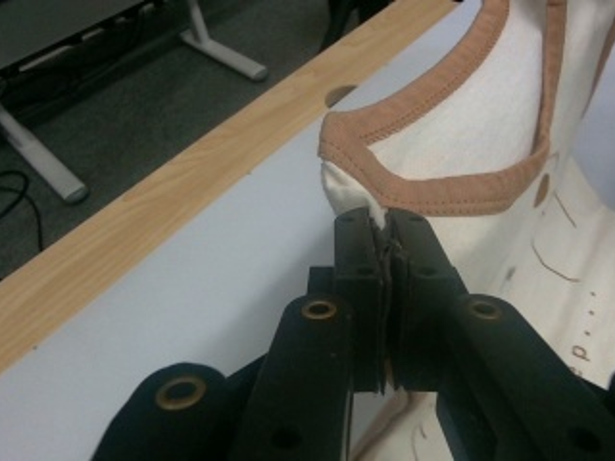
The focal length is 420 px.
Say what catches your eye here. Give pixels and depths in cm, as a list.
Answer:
- cream fabric (469, 125): 14.1 cm

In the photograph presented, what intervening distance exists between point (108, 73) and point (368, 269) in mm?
1957

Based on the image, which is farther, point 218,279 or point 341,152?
point 218,279

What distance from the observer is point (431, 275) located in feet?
0.257

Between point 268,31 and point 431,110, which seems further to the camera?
point 268,31

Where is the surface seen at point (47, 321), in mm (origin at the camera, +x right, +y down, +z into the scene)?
(-197, 69, 330)

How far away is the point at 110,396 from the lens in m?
0.264

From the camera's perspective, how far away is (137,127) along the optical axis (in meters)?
1.511

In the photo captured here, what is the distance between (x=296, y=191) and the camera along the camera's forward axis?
345 millimetres

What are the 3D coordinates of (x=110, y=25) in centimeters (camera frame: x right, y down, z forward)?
(-85.5, -89.3, 187.6)

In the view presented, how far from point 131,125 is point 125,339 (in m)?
1.402

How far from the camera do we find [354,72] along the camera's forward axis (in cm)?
47.6

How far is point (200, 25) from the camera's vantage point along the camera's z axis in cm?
167.1

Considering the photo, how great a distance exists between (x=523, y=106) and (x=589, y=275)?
0.171 metres

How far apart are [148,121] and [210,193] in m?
1.271

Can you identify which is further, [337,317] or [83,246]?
[83,246]

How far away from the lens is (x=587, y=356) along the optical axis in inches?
9.10

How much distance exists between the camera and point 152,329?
11.34 inches
